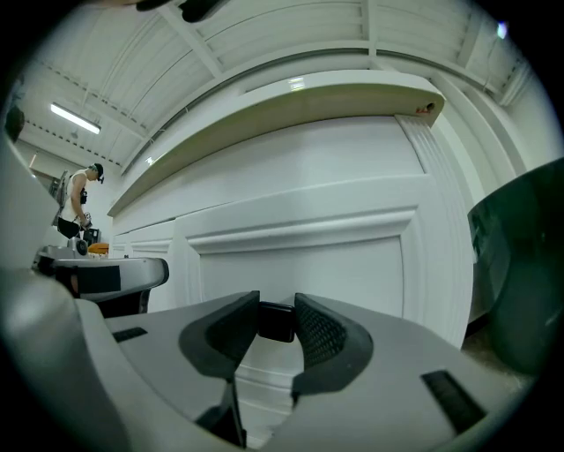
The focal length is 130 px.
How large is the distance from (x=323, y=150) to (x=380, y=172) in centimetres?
6.0

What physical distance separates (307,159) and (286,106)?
0.069 meters

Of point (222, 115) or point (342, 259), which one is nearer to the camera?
point (342, 259)

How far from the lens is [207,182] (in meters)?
0.165

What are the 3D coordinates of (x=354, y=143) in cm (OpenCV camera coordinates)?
(7.8, -8.8, 11.5)

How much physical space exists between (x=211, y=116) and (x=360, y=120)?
18.6 cm

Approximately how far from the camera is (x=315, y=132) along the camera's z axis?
13.1 centimetres

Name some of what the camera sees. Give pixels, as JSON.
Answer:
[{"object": "black handle", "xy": [275, 325]}]

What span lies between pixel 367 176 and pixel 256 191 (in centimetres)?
11.1

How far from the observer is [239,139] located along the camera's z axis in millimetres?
159

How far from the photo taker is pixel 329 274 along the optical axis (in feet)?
0.351

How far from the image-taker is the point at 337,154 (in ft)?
0.388

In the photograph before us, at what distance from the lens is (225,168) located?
0.523ft

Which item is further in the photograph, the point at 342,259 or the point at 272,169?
the point at 272,169

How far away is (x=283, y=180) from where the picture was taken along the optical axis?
0.130m

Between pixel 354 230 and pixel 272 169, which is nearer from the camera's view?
pixel 354 230

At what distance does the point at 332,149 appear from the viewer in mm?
121

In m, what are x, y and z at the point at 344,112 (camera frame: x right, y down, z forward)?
(0.076, -0.136, 0.119)
